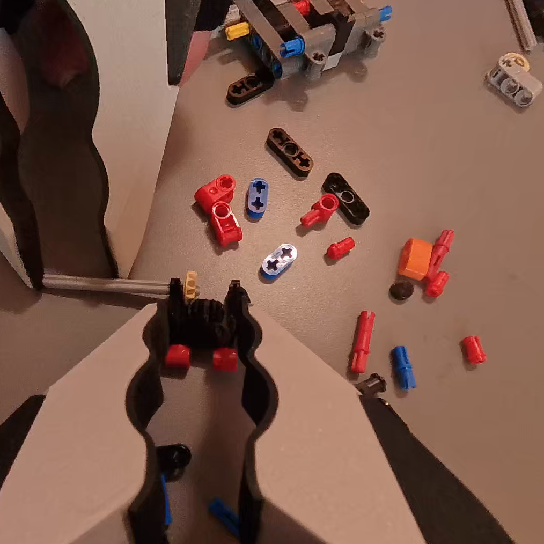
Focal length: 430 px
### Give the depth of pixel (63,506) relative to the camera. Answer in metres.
Around 0.059 m.

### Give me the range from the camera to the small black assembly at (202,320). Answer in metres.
Around 0.143 m.

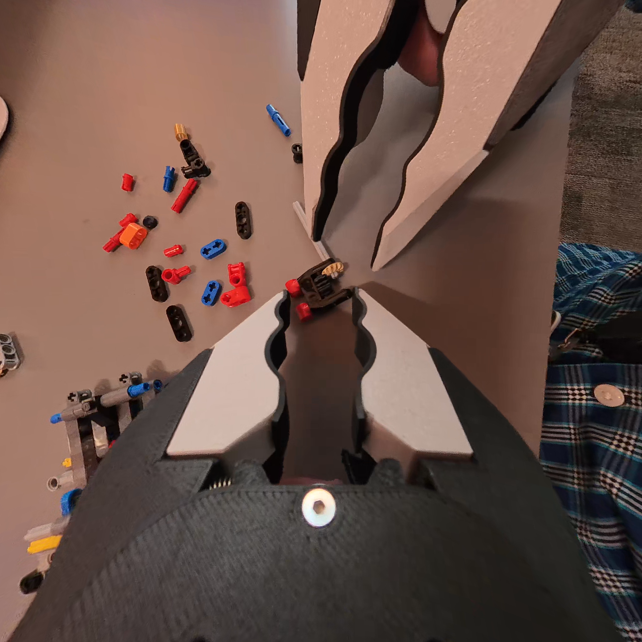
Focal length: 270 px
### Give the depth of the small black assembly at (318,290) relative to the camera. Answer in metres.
Around 0.152 m.

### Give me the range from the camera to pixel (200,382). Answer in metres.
Around 0.080 m.

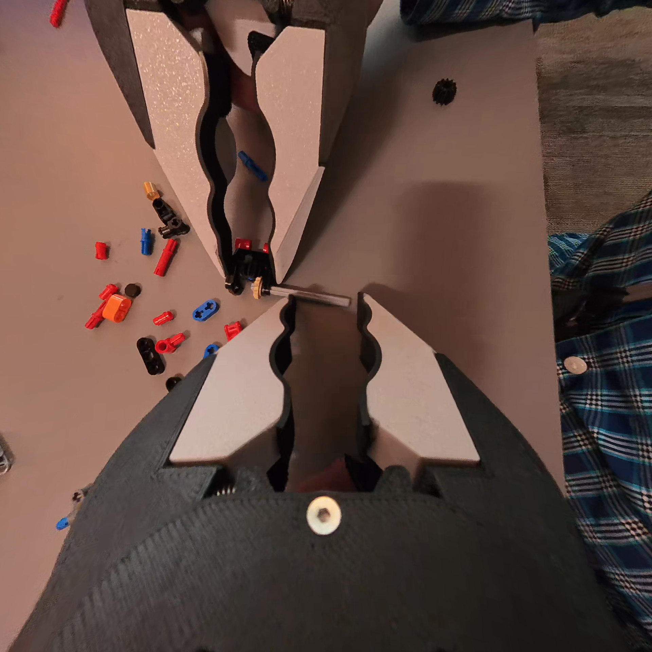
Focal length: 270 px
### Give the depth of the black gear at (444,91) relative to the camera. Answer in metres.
Around 0.166 m.

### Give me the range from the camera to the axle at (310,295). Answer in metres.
Around 0.154 m.

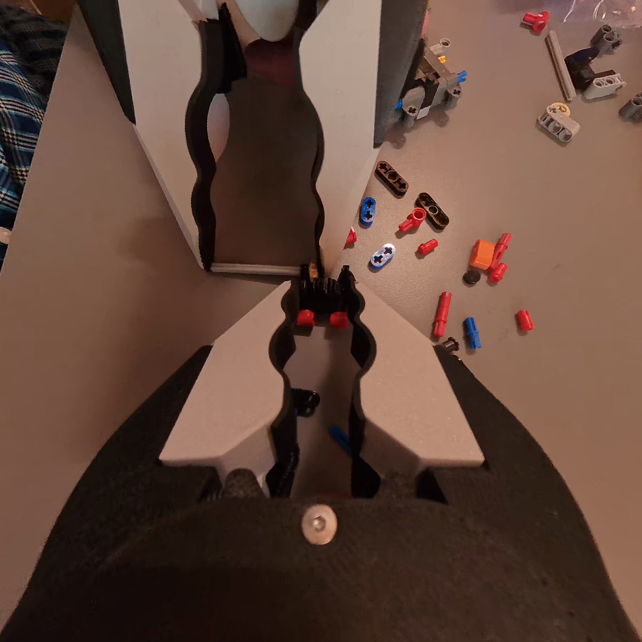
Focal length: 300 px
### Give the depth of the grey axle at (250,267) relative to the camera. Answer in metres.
Around 0.153 m.

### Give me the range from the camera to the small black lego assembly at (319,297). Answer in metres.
Around 0.147 m.

